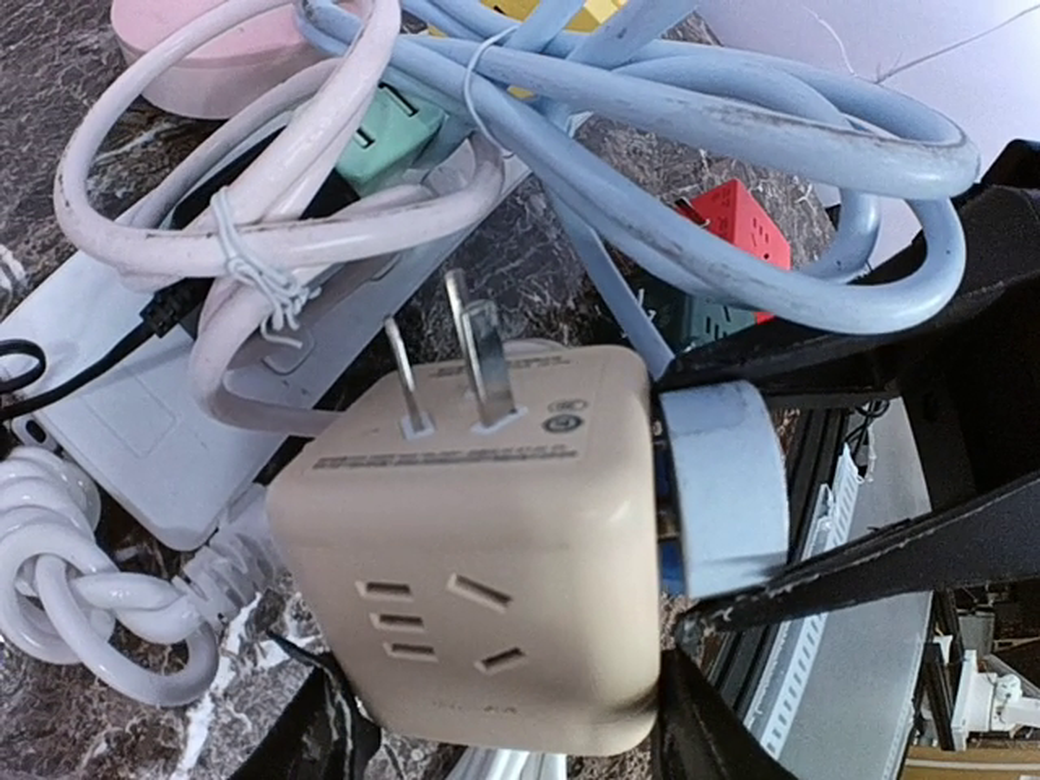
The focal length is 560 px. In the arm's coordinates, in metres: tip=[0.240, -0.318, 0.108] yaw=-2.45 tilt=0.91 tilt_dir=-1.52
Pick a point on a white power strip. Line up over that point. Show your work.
White power strip: at (135, 429)
Spot straight below the gripper: (519, 687)
Gap right in the picture ≈ -0.069 m
Gap up in the picture ≈ 0.050 m
Picture right, in the arm's axes = (cos(yaw), sin(yaw)) = (cos(-2.45), sin(-2.45)) = (-0.770, -0.638)
Picture up, in the arm's axes = (-sin(yaw), cos(yaw)) = (0.638, -0.770)
Move = gap right * picture right + gap up * picture up = -0.069 * (-0.770, -0.638) + 0.050 * (0.638, -0.770) = (0.085, 0.006) m
New position = tip + move = (0.240, -0.318) + (0.085, 0.006) = (0.325, -0.312) m
Distance to move = sqrt(0.085^2 + 0.006^2) = 0.085 m
Lined up already (within 0.02 m)? 0.085 >= 0.02, so no
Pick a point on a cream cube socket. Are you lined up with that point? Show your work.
Cream cube socket: at (472, 559)
Spot straight below the gripper: (519, 687)
Gap right in the picture ≈ -0.026 m
Gap up in the picture ≈ 0.025 m
Picture right, in the arm's axes = (cos(yaw), sin(yaw)) = (cos(-2.45), sin(-2.45)) = (-0.770, -0.638)
Picture up, in the arm's axes = (-sin(yaw), cos(yaw)) = (0.638, -0.770)
Move = gap right * picture right + gap up * picture up = -0.026 * (-0.770, -0.638) + 0.025 * (0.638, -0.770) = (0.036, -0.003) m
New position = tip + move = (0.240, -0.318) + (0.036, -0.003) = (0.276, -0.321) m
Distance to move = sqrt(0.036^2 + (-0.003)^2) = 0.036 m
Lined up (within 0.02 m)? 0.036 >= 0.02, so no
